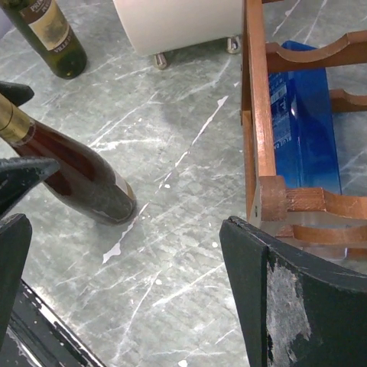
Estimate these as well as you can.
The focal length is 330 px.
Operator: side-to-side offset of the foil-necked bottle near (67,164) from fingertips
Answer in centimeters. Positive means right.
Robot: -6.3
Operator: Give me the depth of the foil-necked bottle near (67,164). Answer in centimeters.
Robot: 32.6
